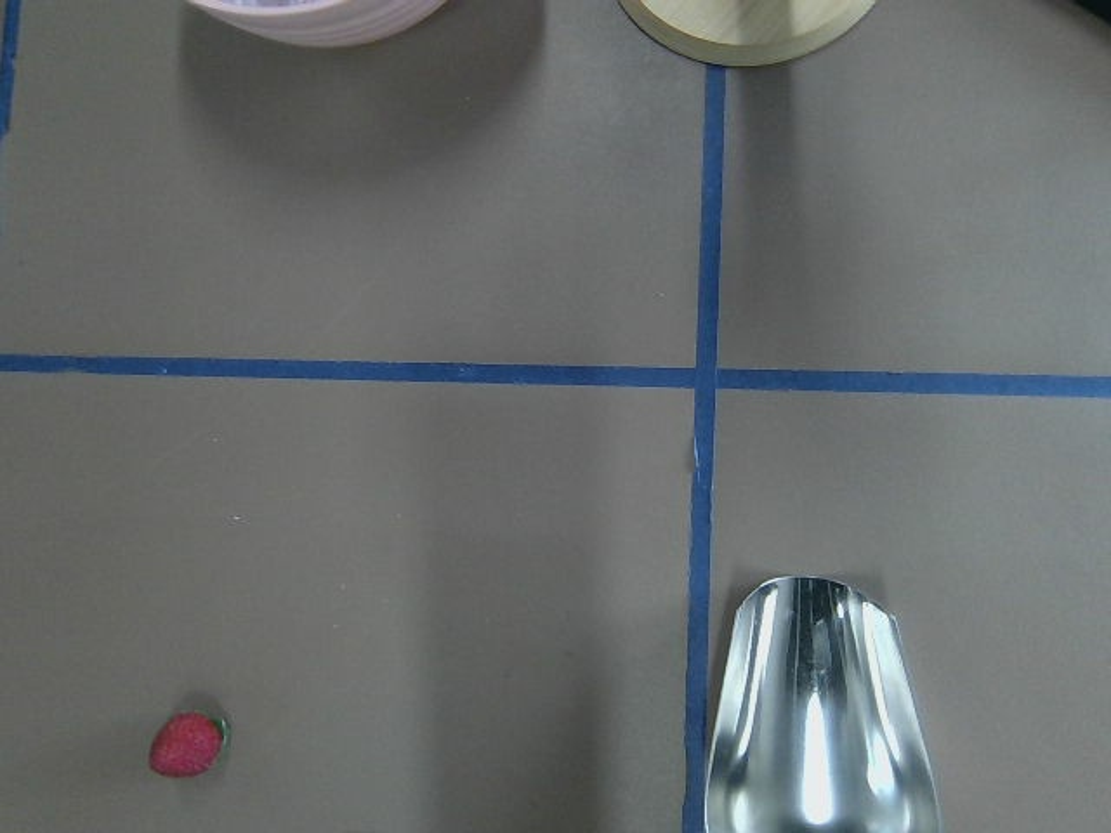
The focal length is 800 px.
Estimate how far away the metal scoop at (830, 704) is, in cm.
35.5
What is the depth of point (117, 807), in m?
0.422
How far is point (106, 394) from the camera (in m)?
0.437
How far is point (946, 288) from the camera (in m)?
0.383
